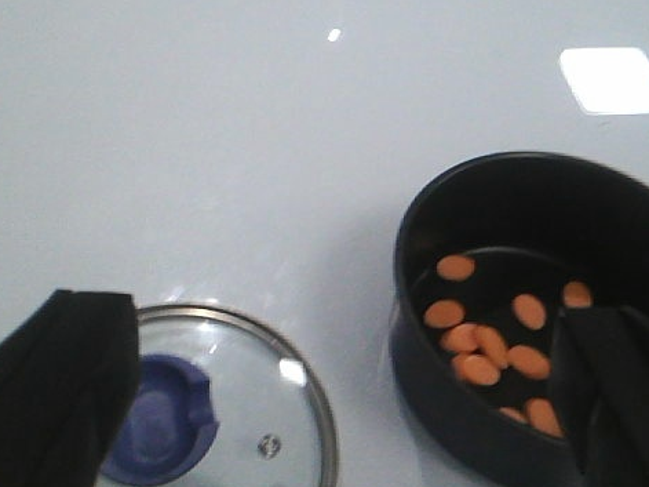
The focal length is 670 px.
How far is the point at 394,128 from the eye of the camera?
0.506m

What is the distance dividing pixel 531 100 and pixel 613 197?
0.185 m

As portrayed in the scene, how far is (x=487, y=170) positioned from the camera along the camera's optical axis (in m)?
0.377

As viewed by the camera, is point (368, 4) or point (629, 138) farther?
point (368, 4)

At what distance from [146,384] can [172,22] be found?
0.350 meters

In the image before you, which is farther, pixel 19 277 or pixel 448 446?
pixel 19 277

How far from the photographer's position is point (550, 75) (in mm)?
552

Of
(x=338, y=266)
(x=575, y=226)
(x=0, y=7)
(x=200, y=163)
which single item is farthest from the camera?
(x=0, y=7)

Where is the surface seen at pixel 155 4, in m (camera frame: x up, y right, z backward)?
(0.208, -0.148, -0.584)

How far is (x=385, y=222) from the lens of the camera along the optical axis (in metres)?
0.452

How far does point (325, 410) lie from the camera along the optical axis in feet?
1.214

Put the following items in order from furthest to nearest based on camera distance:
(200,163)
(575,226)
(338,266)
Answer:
(200,163) > (338,266) > (575,226)

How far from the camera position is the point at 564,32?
1.931 feet

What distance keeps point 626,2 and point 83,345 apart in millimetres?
665

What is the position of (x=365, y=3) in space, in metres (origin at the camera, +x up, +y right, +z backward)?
(0.218, 0.037, -0.601)

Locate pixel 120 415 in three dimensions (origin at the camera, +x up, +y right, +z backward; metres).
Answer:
(-0.024, -0.028, -0.098)

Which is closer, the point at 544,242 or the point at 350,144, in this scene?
the point at 544,242

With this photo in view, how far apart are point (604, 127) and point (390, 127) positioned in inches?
6.68

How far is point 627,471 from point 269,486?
0.294 m

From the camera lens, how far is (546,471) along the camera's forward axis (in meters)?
0.309

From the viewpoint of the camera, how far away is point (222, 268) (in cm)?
42.7

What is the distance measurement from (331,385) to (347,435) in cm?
2.9

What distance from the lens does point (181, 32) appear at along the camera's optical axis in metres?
0.562
